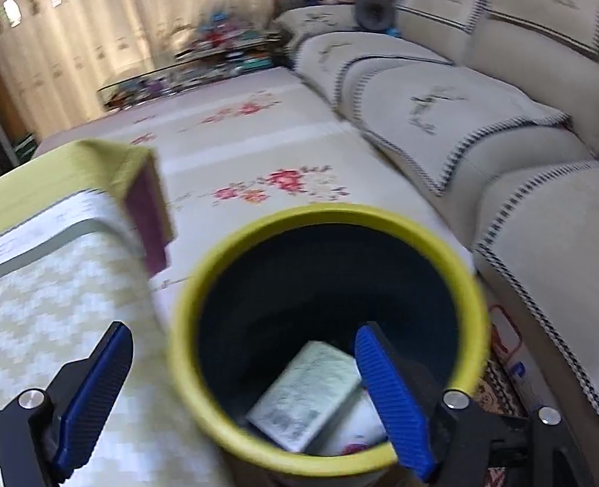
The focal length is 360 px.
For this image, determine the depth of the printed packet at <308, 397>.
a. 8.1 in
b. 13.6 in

b

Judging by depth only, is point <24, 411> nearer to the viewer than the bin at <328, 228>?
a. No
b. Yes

b

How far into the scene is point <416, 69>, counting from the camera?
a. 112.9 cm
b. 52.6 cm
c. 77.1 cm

a

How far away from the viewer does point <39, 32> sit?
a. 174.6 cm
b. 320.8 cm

a

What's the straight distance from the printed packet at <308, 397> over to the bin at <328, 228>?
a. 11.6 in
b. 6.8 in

b

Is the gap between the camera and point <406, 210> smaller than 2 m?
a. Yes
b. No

a

